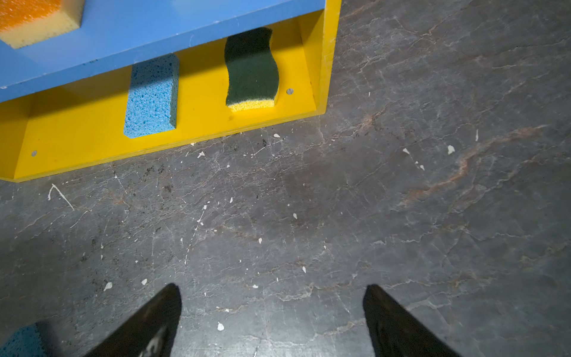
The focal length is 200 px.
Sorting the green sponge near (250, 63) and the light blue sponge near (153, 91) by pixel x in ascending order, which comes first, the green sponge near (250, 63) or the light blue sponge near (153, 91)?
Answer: The light blue sponge
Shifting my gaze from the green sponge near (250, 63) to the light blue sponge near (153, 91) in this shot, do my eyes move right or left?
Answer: Left
